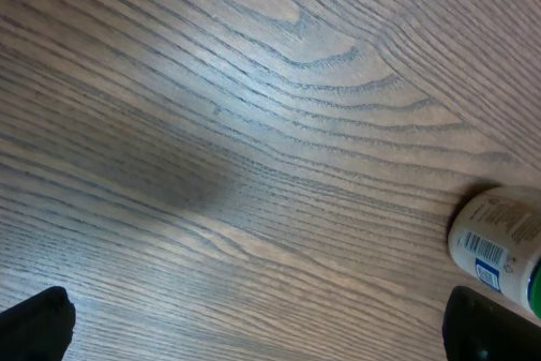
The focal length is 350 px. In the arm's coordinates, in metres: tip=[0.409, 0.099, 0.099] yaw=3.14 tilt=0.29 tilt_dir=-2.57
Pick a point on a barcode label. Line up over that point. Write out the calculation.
Barcode label: pixel (480, 246)
Where the gripper would land: (194, 190)
Offset right in the image ≈ 0.179 m
Offset up in the image ≈ -0.042 m
Image right, in the arm's axes = (cos(yaw), sin(yaw)) = (cos(3.14), sin(3.14)) = (-1.000, 0.002)
Image up, in the arm's axes = (-sin(yaw), cos(yaw)) = (-0.002, -1.000)
Move = offset right × image right + offset up × image up = 0.179 × (-1.000, 0.002) + (-0.042) × (-0.002, -1.000) = (-0.179, 0.042) m
Goal = tip + move = (0.409, 0.099) + (-0.179, 0.042) = (0.230, 0.141) m
Distance to move = √((-0.179)² + 0.042²) = 0.184 m
Lined up already (within 0.02 m)? 0.184 ≥ 0.02, so no
